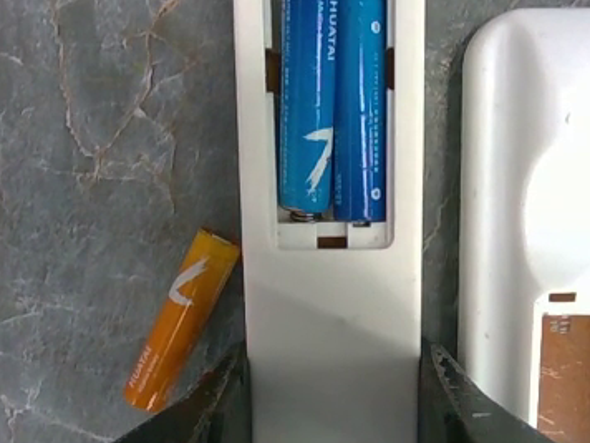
How long does the orange battery seen at (211, 259) measure from end to end?
=> I'd put the orange battery seen at (211, 259) at 1.7 inches.
